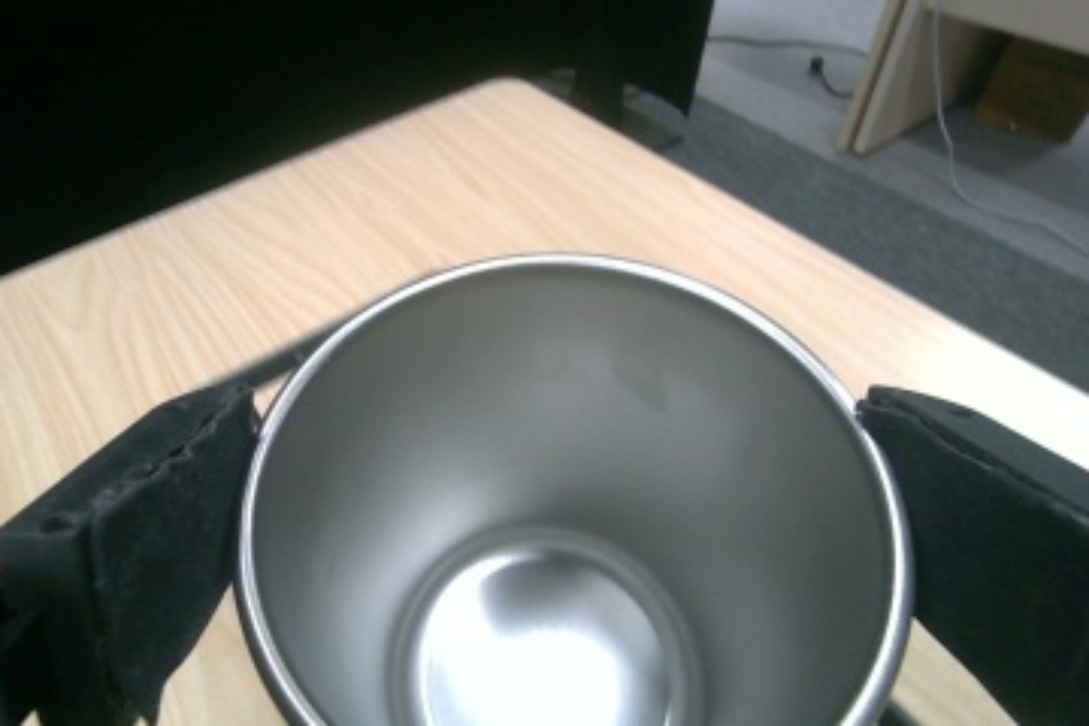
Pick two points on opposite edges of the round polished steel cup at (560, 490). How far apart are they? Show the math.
True size ≈ 8.1 cm
Endpoints: (246, 490), (893, 490)
Size in pixels = 893 − 246 = 647 px
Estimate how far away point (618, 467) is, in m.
0.12
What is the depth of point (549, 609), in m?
0.12
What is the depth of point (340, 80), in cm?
102.7
